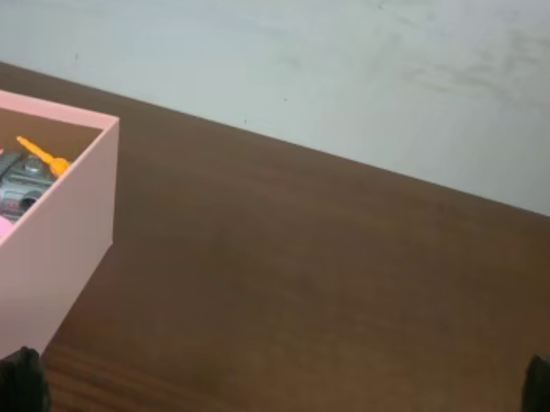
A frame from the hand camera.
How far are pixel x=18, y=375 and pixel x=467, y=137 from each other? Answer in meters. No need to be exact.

0.58

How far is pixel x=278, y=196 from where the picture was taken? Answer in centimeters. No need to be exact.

51

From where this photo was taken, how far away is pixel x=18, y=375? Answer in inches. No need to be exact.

3

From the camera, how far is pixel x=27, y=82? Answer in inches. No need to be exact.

24

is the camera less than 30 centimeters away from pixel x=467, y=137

nope

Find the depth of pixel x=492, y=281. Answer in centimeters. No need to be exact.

47

